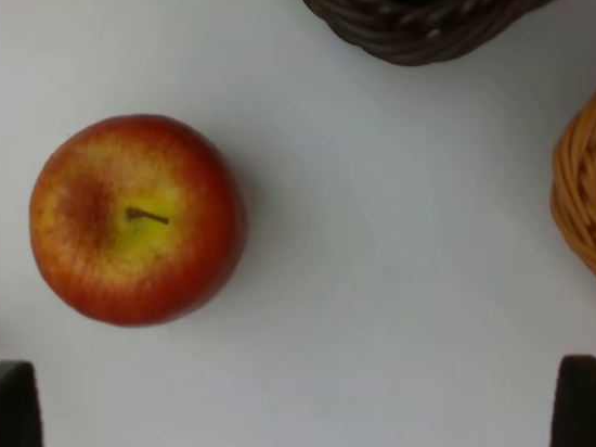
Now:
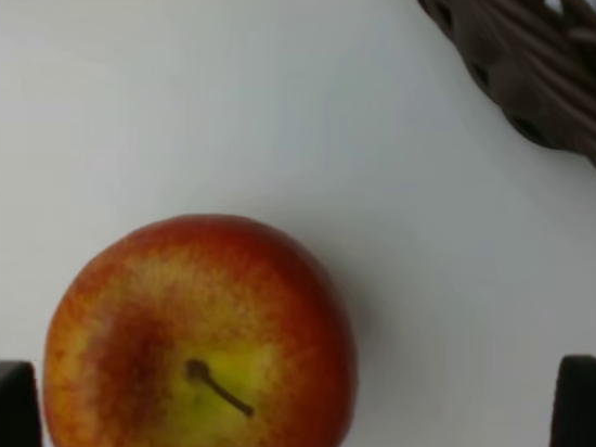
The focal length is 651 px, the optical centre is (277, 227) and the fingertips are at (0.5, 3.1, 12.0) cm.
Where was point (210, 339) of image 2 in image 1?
[138, 191]
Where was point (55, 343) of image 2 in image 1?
[36, 206]
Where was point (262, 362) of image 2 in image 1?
[173, 199]
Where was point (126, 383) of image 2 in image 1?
[87, 224]
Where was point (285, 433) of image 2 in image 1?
[192, 239]
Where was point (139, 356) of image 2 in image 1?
[93, 207]
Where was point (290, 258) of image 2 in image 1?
[186, 133]
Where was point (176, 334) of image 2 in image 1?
[115, 190]
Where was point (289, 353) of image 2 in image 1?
[190, 190]
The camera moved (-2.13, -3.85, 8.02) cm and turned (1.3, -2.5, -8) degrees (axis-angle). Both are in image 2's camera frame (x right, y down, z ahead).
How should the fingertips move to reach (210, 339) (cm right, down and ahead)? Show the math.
Same point in image 1: (138, 191)
Lens distortion: small
With the camera's turn undone = (138, 191) rotated by (-1.3, 2.5, 8) degrees = (173, 189)
Parallax in y = 189 - 339 = -150 px
Pixels from centre = 189 - 227 = -38 px
Depth = (focal length × move down - pixels from centre × move ahead) / parallax = (651 × (-3.85) - (-38) × 8.02) / (-150) = (-2506.35 - (-304.76)) / (-150) = -2201.59 / (-150) = 14.7 cm
Right of the camera = (x - centre x) × depth / focal length = (210 - 277) × 14.7 / 651 = -1.5 cm
Down from the camera = (y - centre y) × depth / focal length = (339 - 227) × 14.7 / 651 = 2.5 cm
From the fingertips = (right, down, depth) - fingertips = (-1.5, 2.5, 14.7) - (0.5, 3.1, 12.0) = (-2.0, -0.6, 2.7) cm
Between the fingers? no
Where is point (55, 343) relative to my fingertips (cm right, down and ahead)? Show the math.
Same point in image 1: (36, 206)
Lens distortion: small
With the camera's turn undone = (36, 206) rotated by (-1.3, 2.5, 8) degrees = (72, 190)
Parallax in y = 190 - 343 = -153 px
Pixels from centre = 190 - 227 = -37 px
Depth = (focal length × move down - pixels from centre × move ahead) / parallax = (651 × (-3.85) - (-37) × 8.02) / (-153) = (-2506.35 - (-296.74)) / (-153) = -2209.61 / (-153) = 14.4 cm
Right of the camera = (x - centre x) × depth / focal length = (55 - 277) × 14.4 / 651 = -4.9 cm
Down from the camera = (y - centre y) × depth / focal length = (343 - 227) × 14.4 / 651 = 2.6 cm
From the fingertips = (right, down, depth) - fingertips = (-4.9, 2.6, 14.4) - (0.5, 3.1, 12.0) = (-5.4, -0.5, 2.4) cm
Between the fingers? no
